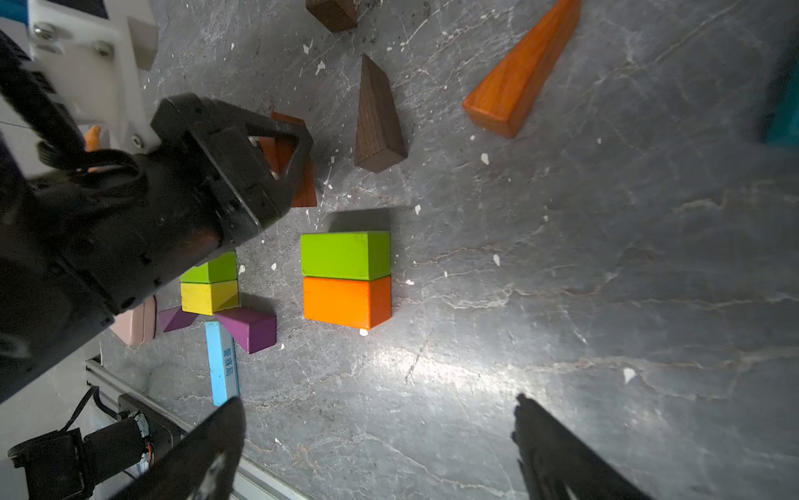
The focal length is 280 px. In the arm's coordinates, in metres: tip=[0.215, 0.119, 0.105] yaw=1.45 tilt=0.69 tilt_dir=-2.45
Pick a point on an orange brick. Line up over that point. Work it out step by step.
Orange brick: at (348, 303)
Spot straight below the gripper: (464, 335)
Gap right in the picture ≈ -0.070 m
Gap up in the picture ≈ 0.017 m
Picture right, in the arm's axes = (cos(yaw), sin(yaw)) = (cos(1.45), sin(1.45)) = (0.121, 0.993)
Picture up, in the arm's axes = (-sin(yaw), cos(yaw)) = (-0.993, 0.121)
Move = gap right × picture right + gap up × picture up = -0.070 × (0.121, 0.993) + 0.017 × (-0.993, 0.121) = (-0.025, -0.067) m
New position = tip + move = (0.215, 0.119) + (-0.025, -0.067) = (0.190, 0.052) m
Length of the move = √((-0.025)² + (-0.067)²) = 0.072 m
Already lined up (within 0.02 m)? 0.072 ≥ 0.02, so no
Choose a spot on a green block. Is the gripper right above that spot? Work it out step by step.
Green block: at (348, 256)
Spot straight below the gripper: (464, 335)
Gap right in the picture ≈ -0.069 m
Gap up in the picture ≈ 0.046 m
Picture right, in the arm's axes = (cos(yaw), sin(yaw)) = (cos(1.45), sin(1.45)) = (0.121, 0.993)
Picture up, in the arm's axes = (-sin(yaw), cos(yaw)) = (-0.993, 0.121)
Move = gap right × picture right + gap up × picture up = -0.069 × (0.121, 0.993) + 0.046 × (-0.993, 0.121) = (-0.054, -0.063) m
New position = tip + move = (0.215, 0.119) + (-0.054, -0.063) = (0.161, 0.056) m
Length of the move = √((-0.054)² + (-0.063)²) = 0.083 m
Lined up (within 0.02 m)? 0.083 ≥ 0.02, so no
